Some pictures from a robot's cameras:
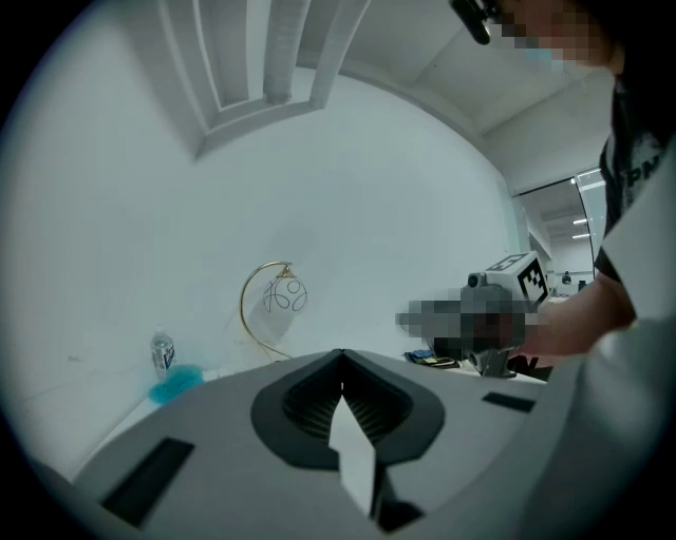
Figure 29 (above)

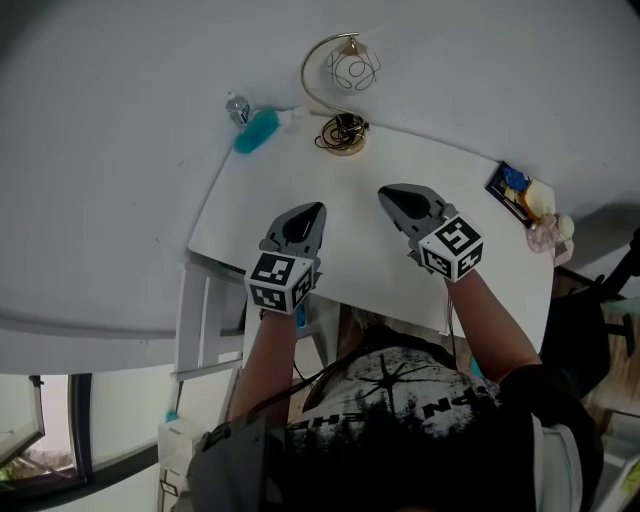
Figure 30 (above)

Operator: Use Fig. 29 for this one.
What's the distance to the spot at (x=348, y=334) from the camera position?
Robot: Measured from the camera, the spot at (x=348, y=334) is 593mm away.
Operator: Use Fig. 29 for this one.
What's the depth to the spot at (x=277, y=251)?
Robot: The spot at (x=277, y=251) sits 532mm from the camera.
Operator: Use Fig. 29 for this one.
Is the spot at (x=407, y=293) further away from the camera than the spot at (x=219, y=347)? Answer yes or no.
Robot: Yes
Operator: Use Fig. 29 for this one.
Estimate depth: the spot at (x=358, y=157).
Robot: The spot at (x=358, y=157) has a depth from the camera of 651mm.
